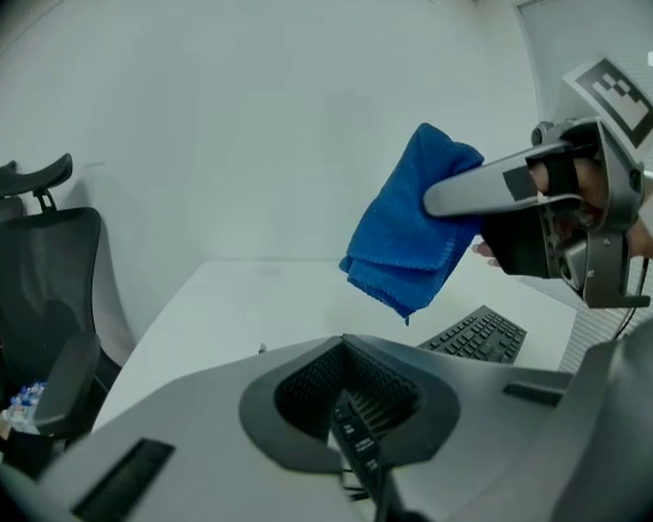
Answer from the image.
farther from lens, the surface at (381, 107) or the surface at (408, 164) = surface at (381, 107)
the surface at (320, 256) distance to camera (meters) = 0.596
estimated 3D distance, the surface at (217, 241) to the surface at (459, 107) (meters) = 1.083
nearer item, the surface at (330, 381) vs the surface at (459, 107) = surface at (330, 381)
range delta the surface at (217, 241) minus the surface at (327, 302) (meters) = 0.122
